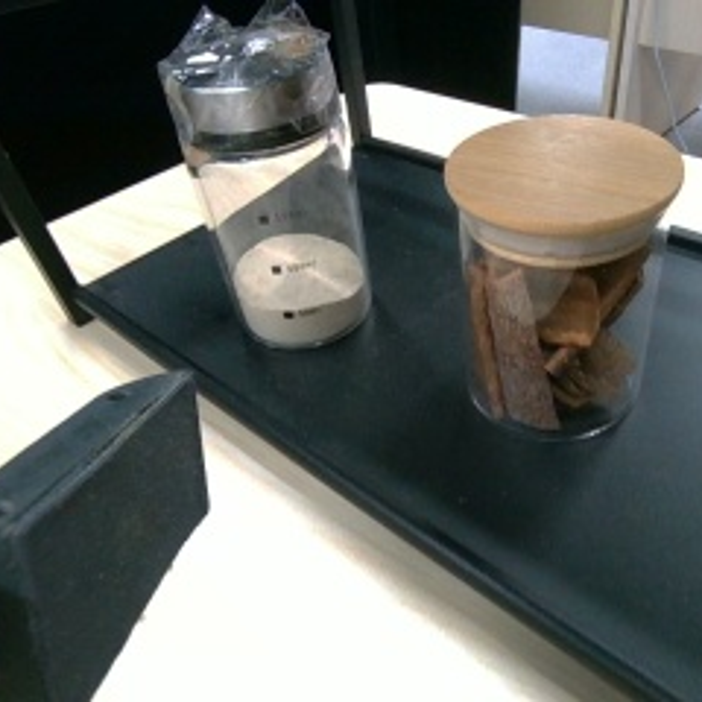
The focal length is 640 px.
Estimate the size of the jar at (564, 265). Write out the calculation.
Physical size ≈ 10.4 cm
Endpoints: (564, 118), (564, 437)
Size in pixels = 437 − 118 = 319 px
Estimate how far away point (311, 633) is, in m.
0.184
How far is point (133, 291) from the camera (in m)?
0.300
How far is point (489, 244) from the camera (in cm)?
17.8
